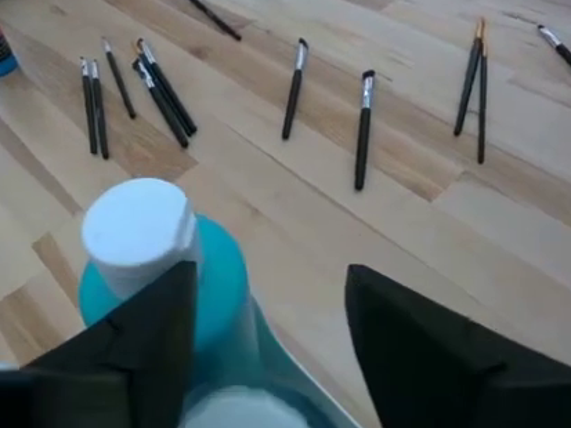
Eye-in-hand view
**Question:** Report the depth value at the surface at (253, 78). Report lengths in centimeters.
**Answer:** 40.7 cm.

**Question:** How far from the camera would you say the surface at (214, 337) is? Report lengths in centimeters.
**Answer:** 11.6 cm.

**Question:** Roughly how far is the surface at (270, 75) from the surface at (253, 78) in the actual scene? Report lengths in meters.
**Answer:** 0.015 m.

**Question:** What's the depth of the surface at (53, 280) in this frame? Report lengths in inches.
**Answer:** 11.0 in.

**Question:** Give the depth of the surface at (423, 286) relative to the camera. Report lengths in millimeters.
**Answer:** 285 mm.

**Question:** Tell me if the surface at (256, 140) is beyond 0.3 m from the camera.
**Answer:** Yes.

